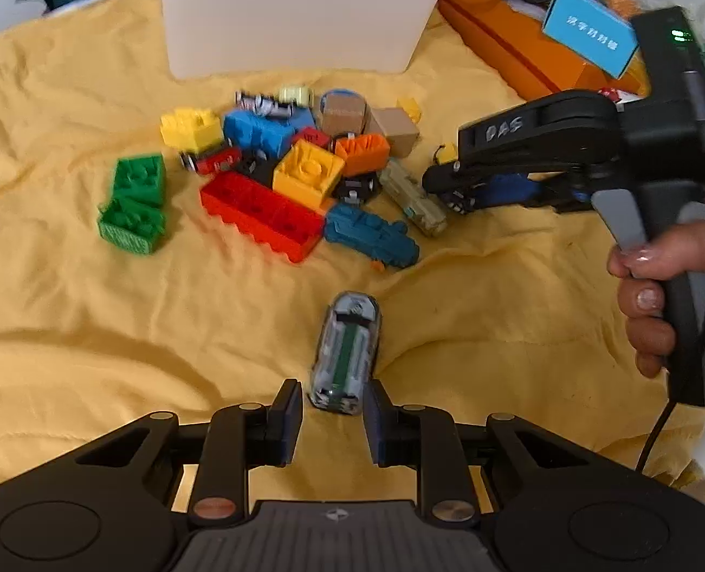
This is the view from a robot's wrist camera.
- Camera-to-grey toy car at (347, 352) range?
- About 185 millimetres.
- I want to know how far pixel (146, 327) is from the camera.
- About 186 millimetres.
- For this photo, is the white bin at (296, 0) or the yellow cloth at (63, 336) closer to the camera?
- The yellow cloth.
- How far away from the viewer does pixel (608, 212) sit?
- About 167 millimetres.
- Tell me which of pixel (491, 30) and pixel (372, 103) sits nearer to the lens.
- Pixel (372, 103).
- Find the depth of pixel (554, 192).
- About 230 millimetres.
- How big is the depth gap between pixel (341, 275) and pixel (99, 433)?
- About 76 millimetres.
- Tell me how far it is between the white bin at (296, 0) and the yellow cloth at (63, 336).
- About 291 millimetres.
